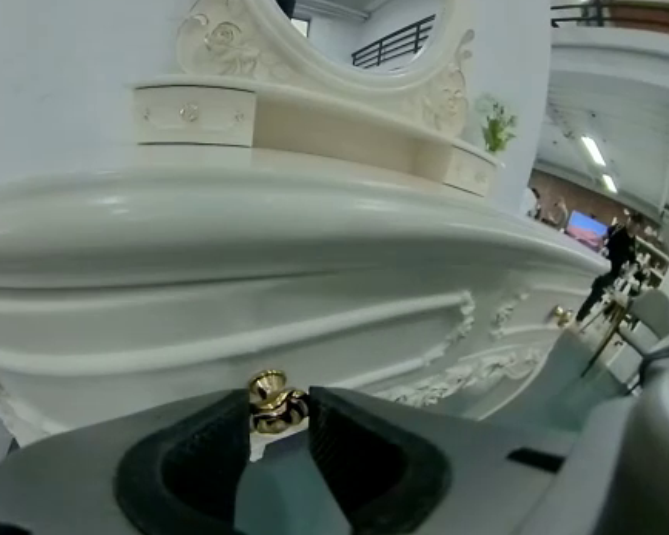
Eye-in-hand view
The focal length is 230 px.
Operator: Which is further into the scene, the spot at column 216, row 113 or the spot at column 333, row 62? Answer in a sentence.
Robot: Between the spot at column 333, row 62 and the spot at column 216, row 113, the one that lies farther from the camera is the spot at column 333, row 62.
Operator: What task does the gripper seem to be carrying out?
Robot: Opening or closing a drawer
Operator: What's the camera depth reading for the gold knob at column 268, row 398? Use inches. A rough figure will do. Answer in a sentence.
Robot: The gold knob at column 268, row 398 appears at a camera distance of 4 in.
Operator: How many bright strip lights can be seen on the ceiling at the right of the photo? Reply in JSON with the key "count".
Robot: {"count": 2}
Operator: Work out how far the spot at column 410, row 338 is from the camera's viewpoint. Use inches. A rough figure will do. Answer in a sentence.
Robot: The camera is separated from the spot at column 410, row 338 by 6 in.
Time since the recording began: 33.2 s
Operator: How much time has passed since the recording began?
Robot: 33.2 s have passed since the recording began.
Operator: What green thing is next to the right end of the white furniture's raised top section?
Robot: A small leafy plant is next to the right end of the raised top section.
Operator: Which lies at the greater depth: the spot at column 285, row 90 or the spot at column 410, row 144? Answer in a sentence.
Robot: Comparing how far the spot at column 285, row 90 and the spot at column 410, row 144 are from the camera, the farther is the spot at column 410, row 144.
